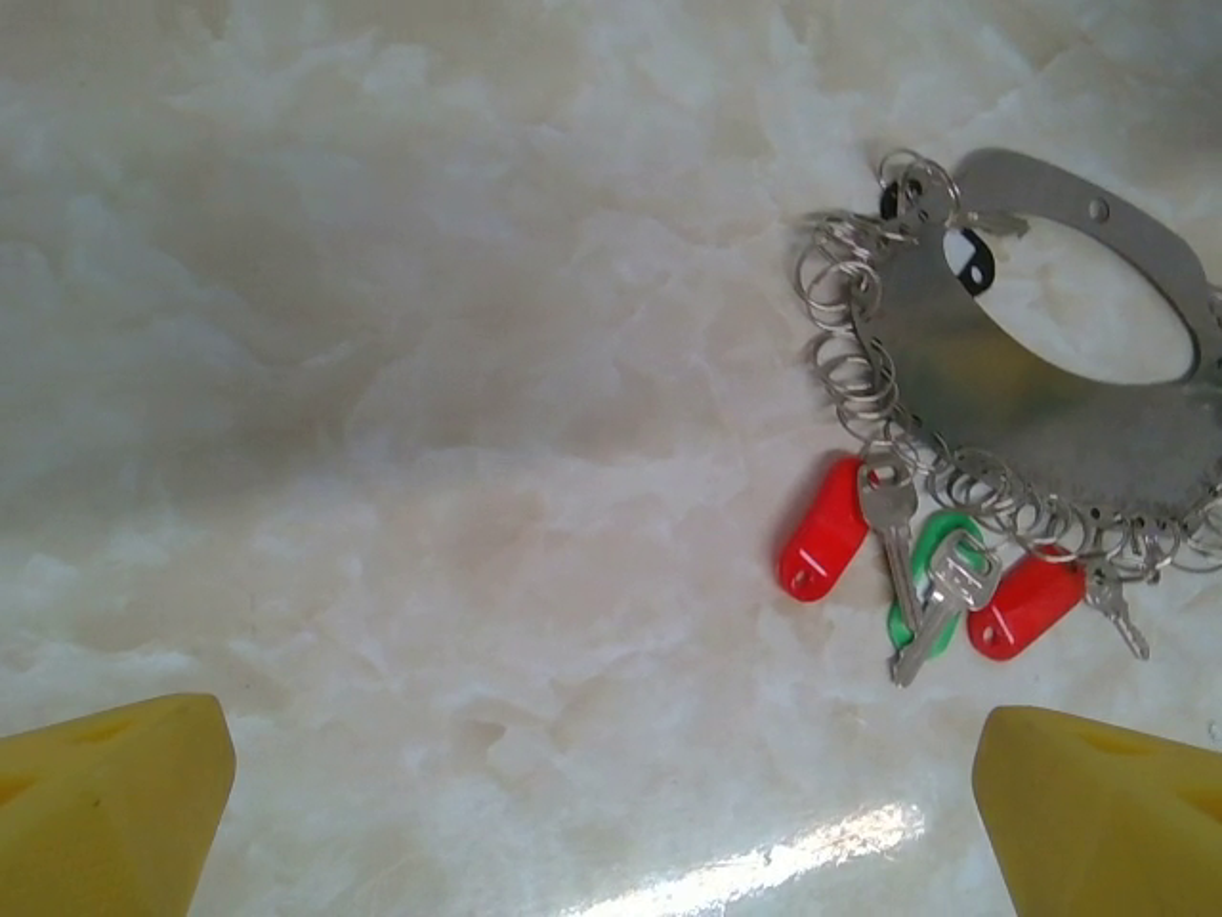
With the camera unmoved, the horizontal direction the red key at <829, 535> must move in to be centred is left.
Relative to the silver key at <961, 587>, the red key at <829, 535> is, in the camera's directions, 0.048 m left, 0.018 m up and 0.017 m back.
